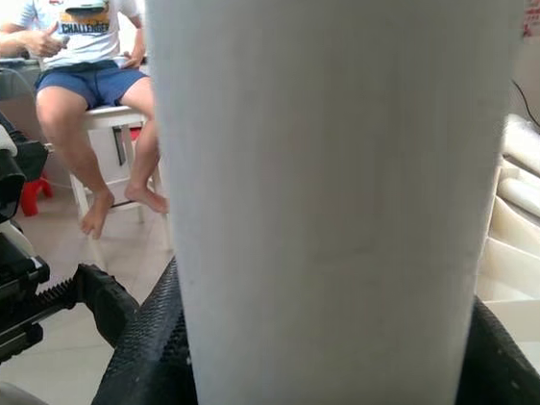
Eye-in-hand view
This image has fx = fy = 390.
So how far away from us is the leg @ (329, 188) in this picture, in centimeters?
The camera is separated from the leg @ (329, 188) by 4.7 cm.

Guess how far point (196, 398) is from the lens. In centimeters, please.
Relative to the camera, point (196, 398) sits at a depth of 6.1 cm.

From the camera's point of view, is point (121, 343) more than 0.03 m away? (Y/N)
Y

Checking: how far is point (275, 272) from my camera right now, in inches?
The depth of point (275, 272) is 2.0 in.

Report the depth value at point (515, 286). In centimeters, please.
Point (515, 286) lies at roughly 34.7 cm from the camera.

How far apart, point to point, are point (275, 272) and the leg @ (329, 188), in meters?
A straight line from point (275, 272) to the leg @ (329, 188) would be 0.014 m long.

